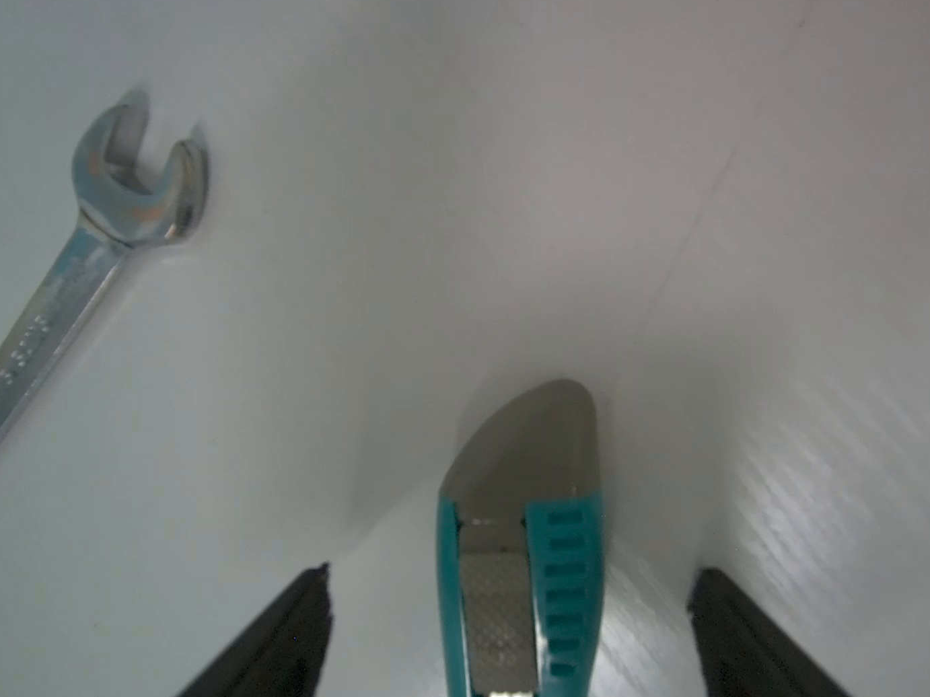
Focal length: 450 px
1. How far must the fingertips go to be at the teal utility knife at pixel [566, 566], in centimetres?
1.5 cm
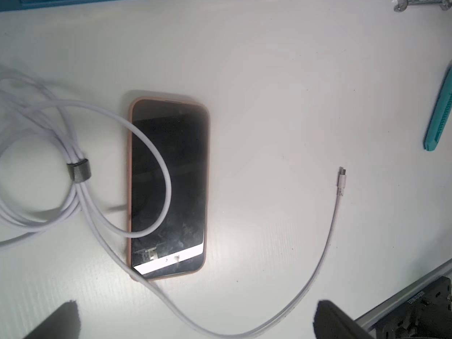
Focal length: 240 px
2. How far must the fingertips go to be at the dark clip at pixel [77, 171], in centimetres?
13.4 cm
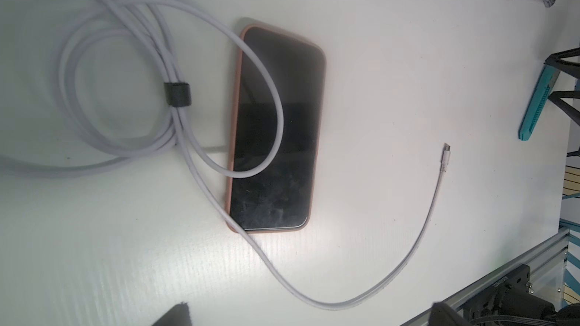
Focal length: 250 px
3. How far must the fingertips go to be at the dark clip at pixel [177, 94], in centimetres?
14.4 cm
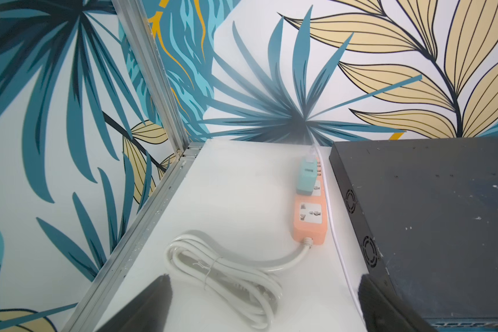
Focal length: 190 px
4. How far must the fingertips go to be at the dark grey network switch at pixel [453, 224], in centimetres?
30.3 cm
